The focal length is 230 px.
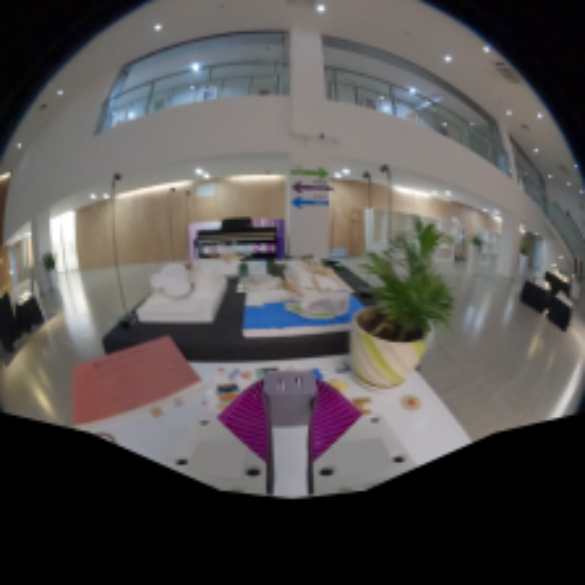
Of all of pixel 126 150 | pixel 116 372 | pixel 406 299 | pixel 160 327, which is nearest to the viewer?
pixel 406 299

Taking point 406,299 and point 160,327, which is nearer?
point 406,299

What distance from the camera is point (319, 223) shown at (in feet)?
11.348

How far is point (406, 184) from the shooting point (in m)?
4.372

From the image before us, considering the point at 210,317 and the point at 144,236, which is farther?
the point at 144,236

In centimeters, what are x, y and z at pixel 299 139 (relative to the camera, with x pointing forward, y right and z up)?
(295.7, 9.6, 233.9)

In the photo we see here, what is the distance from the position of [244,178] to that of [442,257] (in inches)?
227.19

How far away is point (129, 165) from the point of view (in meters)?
2.691

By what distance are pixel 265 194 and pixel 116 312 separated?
161.85 inches

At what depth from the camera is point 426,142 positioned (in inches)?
121.30

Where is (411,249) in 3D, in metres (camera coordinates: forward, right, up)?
(0.429, 0.249, 0.089)

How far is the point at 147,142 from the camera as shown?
257.6cm

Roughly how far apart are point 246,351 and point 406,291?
50.1 cm

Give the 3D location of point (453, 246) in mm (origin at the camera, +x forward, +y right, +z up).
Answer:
(5455, 4763, 1330)

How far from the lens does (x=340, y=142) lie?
303.3 centimetres

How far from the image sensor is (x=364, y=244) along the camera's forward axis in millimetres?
5544

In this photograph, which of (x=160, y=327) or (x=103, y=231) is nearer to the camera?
(x=160, y=327)

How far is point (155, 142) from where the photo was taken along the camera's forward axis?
2615 mm

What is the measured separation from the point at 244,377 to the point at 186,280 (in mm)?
581

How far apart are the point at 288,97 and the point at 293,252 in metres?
2.625

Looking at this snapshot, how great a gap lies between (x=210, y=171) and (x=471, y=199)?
625.2 cm

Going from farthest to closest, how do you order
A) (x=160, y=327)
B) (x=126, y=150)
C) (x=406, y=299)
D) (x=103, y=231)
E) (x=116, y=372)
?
(x=103, y=231) > (x=126, y=150) > (x=160, y=327) > (x=116, y=372) > (x=406, y=299)

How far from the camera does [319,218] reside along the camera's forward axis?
3.433 m
